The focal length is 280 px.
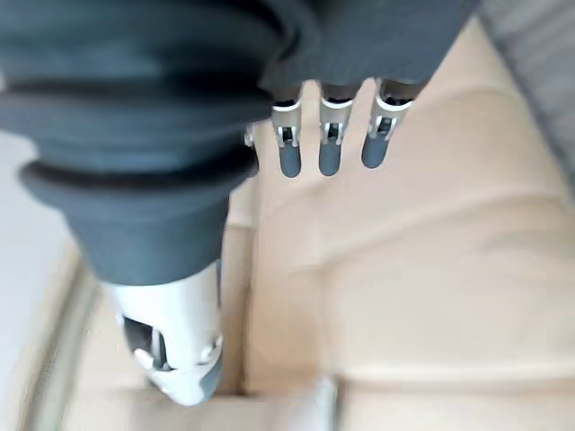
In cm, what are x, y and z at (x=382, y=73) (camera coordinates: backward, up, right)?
(-8.0, 4.4, 3.0)

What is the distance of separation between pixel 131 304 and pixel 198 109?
0.160 ft

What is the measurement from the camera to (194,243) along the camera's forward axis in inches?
2.41

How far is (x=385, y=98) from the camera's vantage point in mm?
124

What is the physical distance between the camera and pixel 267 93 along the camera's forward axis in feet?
0.204

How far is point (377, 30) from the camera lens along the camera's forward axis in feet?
0.205

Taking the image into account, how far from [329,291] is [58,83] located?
0.464m

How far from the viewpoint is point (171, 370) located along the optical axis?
8.9cm

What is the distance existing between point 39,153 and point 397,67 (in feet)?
0.279

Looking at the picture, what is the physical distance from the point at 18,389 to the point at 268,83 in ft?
2.312

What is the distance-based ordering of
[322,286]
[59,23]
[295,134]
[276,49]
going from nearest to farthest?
1. [59,23]
2. [276,49]
3. [295,134]
4. [322,286]

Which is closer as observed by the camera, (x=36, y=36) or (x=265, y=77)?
(x=36, y=36)

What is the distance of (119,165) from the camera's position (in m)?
0.048

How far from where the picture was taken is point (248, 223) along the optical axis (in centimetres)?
76.8

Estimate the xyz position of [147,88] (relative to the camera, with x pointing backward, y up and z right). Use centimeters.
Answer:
(-4.2, 2.1, -1.9)

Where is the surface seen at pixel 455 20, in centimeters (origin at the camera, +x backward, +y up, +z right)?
(-6.1, 4.5, 3.9)

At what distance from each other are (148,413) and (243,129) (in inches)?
24.85

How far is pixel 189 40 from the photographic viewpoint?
0.041 metres

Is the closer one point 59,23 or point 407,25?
point 59,23

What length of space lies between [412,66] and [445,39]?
1.0cm

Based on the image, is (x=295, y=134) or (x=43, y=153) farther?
(x=295, y=134)

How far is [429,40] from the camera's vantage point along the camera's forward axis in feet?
0.223

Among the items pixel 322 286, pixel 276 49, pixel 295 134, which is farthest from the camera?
pixel 322 286
